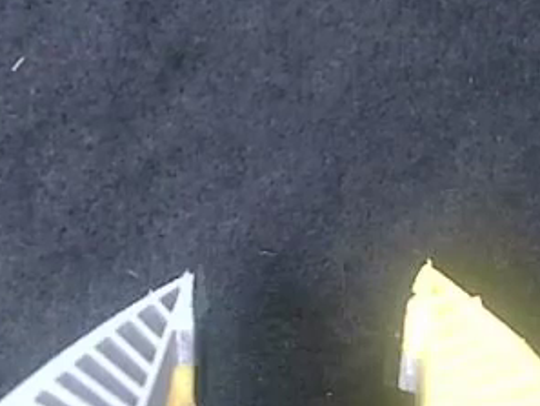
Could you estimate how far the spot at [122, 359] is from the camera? Somewhere near 4.3 in.
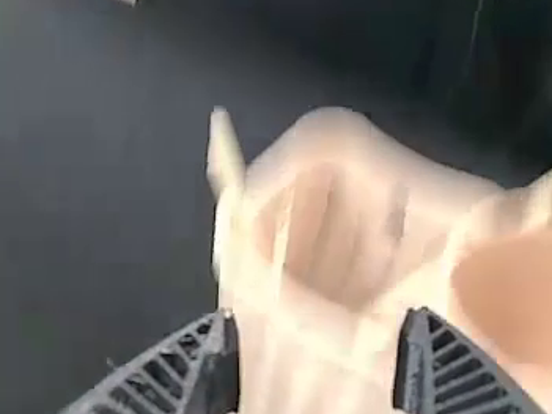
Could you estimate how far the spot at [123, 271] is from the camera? Somewhere near 14.7 in.
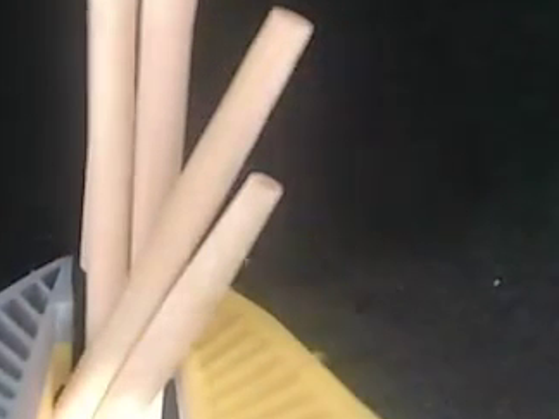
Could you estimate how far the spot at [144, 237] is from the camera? Somewhere near 4.3 in.
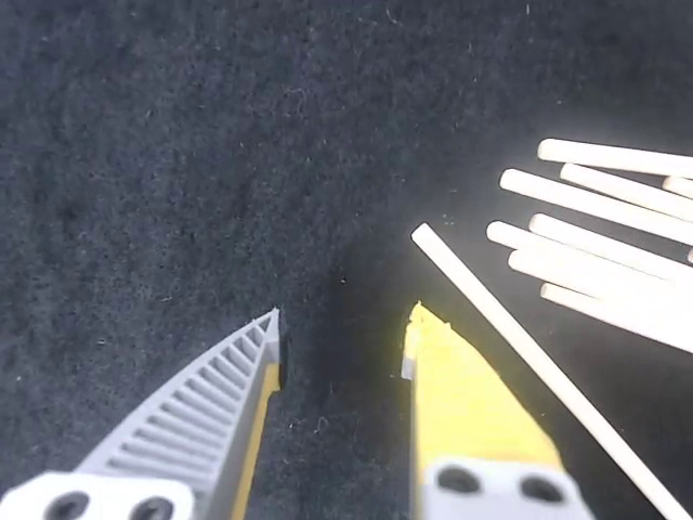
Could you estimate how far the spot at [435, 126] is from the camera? Somewhere near 5.4 in.
